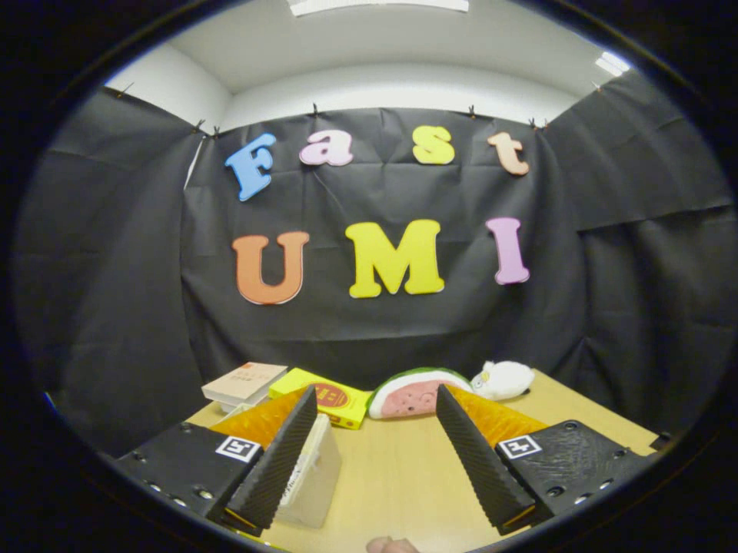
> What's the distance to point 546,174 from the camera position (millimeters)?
around 880 mm
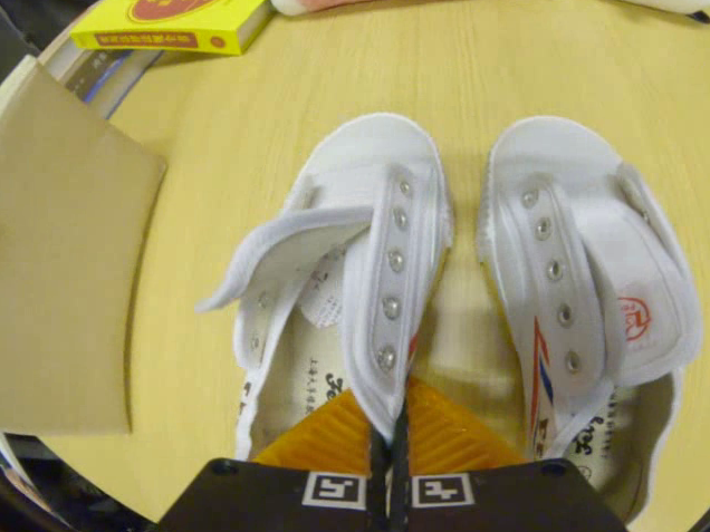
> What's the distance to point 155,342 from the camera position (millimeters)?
around 223 mm
